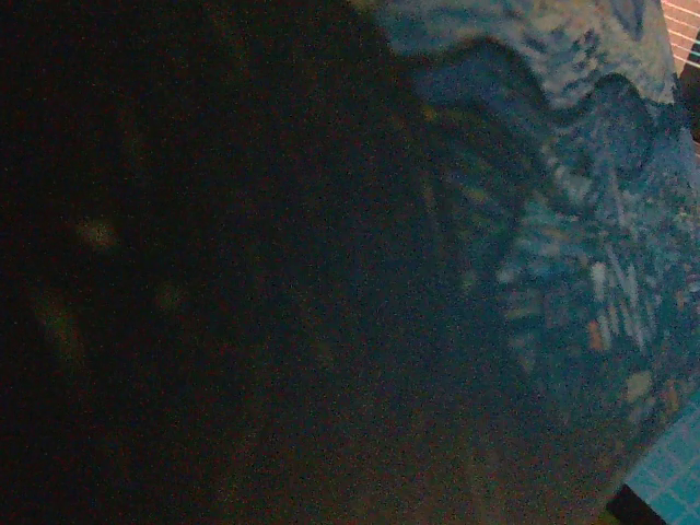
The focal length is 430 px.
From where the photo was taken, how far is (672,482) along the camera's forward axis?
22.92 inches

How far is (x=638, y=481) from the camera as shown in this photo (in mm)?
602
